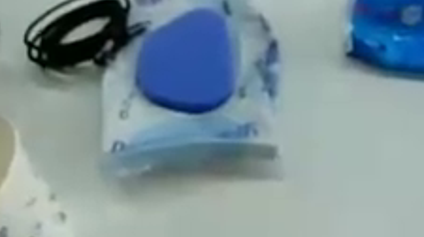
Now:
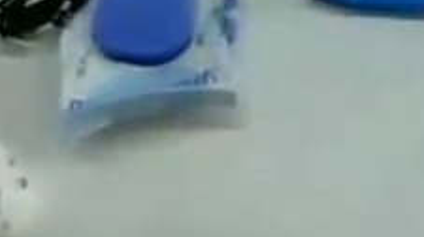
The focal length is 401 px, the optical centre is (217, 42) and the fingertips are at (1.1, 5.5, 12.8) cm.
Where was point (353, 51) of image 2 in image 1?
[387, 112]
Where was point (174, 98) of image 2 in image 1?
[217, 149]
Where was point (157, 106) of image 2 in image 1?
[201, 155]
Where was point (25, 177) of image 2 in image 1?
[64, 212]
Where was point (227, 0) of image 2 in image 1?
[269, 54]
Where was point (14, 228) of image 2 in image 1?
out of view
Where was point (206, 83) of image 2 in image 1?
[247, 136]
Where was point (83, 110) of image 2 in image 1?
[127, 152]
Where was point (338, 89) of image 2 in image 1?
[371, 147]
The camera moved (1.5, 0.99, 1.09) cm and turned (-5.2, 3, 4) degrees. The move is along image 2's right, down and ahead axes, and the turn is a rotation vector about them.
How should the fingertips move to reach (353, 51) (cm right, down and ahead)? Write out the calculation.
Match in image 1: (387, 112)
Lens distortion: too large to triangulate
Estimated depth ≈ 22.9 cm
Right of the camera ≈ 8.1 cm
Down from the camera ≈ 0.6 cm
Offset = (right, down, depth) - fingertips = (8.1, 0.6, 22.9) - (1.1, 5.5, 12.8) = (7.0, -4.9, 10.1) cm
Is that point where the fingertips would close? no
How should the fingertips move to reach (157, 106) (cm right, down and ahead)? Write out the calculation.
Match in image 1: (201, 155)
Lens distortion: small
Corrected for the turn = (201, 155) rotated by (5.2, -3, -4) degrees = (187, 118)
Shift in x = 187 - 157 = 30 px
Pixels from centre = 187 - 217 = -30 px
Depth = (focal length · move right - pixels from centre · move ahead) / shift = (401 · 1.5 - (-30) · 1.09) / 30 = (601.5 - (-32.7)) / 30 = 634.2 / 30 = 21.1 cm
Right of the camera = (x - centre x) · depth / focal length = (157 - 217) · 21.1 / 401 = -3.2 cm
Down from the camera = (y - centre y) · depth / focal length = (106 - 42) · 21.1 / 401 = 3.4 cm
Offset = (right, down, depth) - fingertips = (-3.2, 3.4, 21.1) - (1.1, 5.5, 12.8) = (-4.3, -2.1, 8.3) cm
Is that point where the fingertips would close? no
